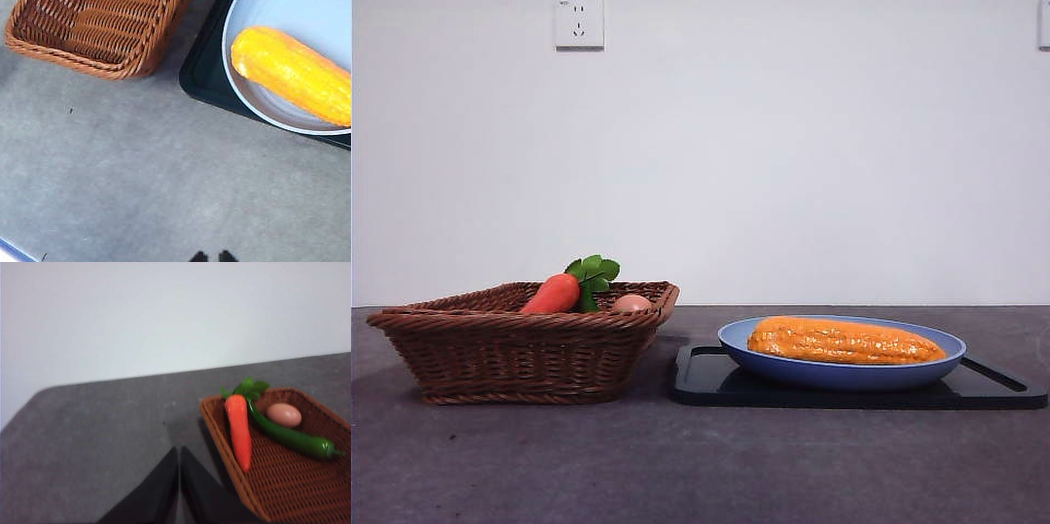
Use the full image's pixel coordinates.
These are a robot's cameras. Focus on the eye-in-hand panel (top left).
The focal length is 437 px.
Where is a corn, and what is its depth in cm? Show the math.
Pixel: (302, 75)
Endpoints: (292, 104), (319, 54)
Apparent size = √((319 − 292)² + (104 − 54)²) = 57 px
Actual size ≈ 4.4 cm
Depth = focal length × actual size / apparent size = 437 × 4.4 / 57 = 33.7 cm
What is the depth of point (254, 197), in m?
0.366
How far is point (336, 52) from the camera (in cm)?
37.7
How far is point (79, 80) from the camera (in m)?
0.487
